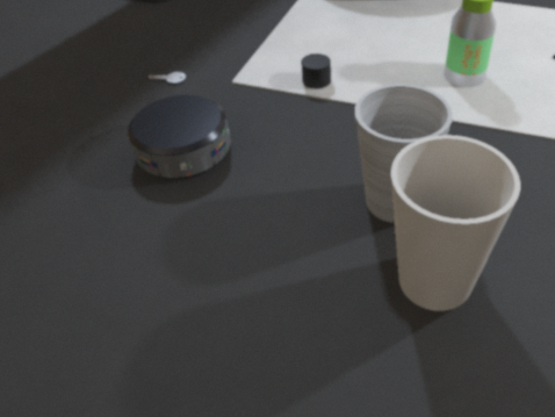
Straight-line distance, the spot at pixel (x=415, y=123) to the can seen at (x=179, y=136): 0.200 m.
Straight-line distance, the spot at pixel (x=458, y=284) to the spot at pixel (x=459, y=156): 0.083 m.
Straight-line distance, the bottle seen at (x=470, y=38) to the spot at pixel (x=369, y=171): 0.213 m.
Straight-line distance, the spot at pixel (x=474, y=160) to the spot at pixel (x=160, y=196): 0.264 m.
Between the spot at pixel (x=420, y=166) and the can seen at (x=179, y=136), the greater distance from the camera belongs to the can seen at (x=179, y=136).
The bottle seen at (x=470, y=38) appears at a camera distance of 0.500 m.
